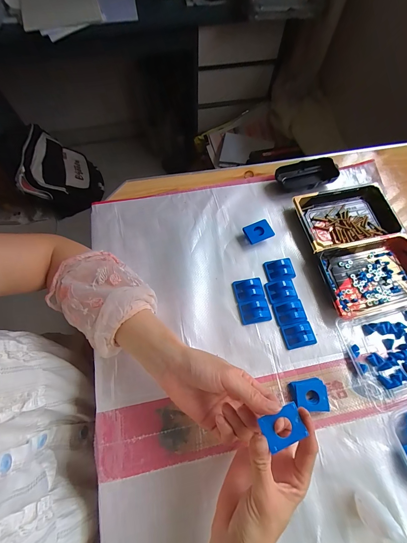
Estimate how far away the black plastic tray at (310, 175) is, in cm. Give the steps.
Endpoints: (277, 183), (337, 166)
Real span ≈ 11.3 cm
Apparent span = √((337 − 277)² + (183 − 166)²) = 62 px
Focal length ≈ 260 px
Distance from the camera = focal length × real span ÷ apparent span = 260 × 11.3 ÷ 62 = 47.4 cm
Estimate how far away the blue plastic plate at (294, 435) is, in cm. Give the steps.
Endpoints: (262, 434), (299, 414)
Real span ≈ 4.0 cm
Apparent span = √((299 − 262)² + (434 − 414)²) = 42 px
Distance from the camera = focal length × real span ÷ apparent span = 260 × 4.0 ÷ 42 = 24.8 cm
